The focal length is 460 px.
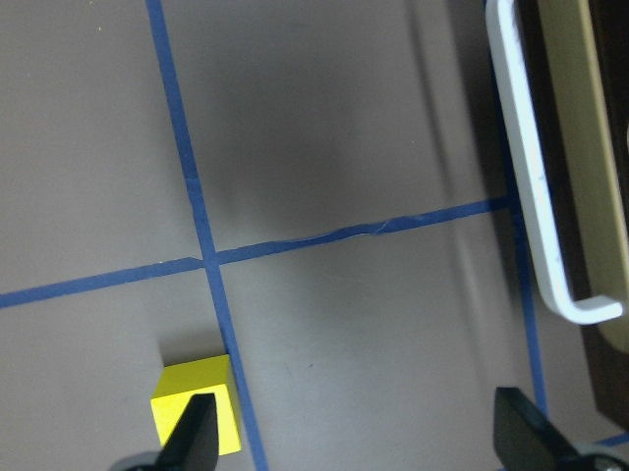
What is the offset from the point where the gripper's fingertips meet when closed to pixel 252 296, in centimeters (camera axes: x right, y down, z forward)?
(-6.1, -1.3, 17.8)

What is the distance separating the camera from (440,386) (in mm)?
367

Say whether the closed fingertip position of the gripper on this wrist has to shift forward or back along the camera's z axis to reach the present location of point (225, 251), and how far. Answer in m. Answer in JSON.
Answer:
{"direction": "forward", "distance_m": 0.172}

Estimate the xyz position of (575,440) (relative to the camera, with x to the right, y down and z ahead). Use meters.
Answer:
(0.220, 0.173, 0.387)

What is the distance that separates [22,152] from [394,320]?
29.0 centimetres

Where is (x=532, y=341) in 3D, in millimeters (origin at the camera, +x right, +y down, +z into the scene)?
(175, 85, 371)

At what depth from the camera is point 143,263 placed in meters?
0.33

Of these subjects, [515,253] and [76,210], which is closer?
[76,210]

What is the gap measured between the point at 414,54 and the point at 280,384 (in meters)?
0.27

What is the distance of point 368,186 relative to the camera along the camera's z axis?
339 mm

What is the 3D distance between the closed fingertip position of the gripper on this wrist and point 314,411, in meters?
0.21

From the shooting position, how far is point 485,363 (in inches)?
14.51

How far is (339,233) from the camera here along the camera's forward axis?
1.118ft

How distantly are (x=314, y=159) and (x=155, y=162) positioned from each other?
111 mm

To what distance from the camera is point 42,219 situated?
12.32 inches

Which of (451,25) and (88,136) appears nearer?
(88,136)

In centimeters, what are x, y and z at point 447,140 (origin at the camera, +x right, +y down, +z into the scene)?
(9.8, -7.3, 34.2)

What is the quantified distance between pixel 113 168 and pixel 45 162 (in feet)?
0.14

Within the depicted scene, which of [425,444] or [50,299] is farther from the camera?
[425,444]

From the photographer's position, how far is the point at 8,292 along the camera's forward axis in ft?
1.04

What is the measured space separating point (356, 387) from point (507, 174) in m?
0.20

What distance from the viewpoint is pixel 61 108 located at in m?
0.31

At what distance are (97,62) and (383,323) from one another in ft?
0.91

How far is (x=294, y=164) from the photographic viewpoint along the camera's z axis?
0.33 m

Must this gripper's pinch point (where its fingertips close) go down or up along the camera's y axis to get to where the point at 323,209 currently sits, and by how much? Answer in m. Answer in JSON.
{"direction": "up", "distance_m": 0.078}
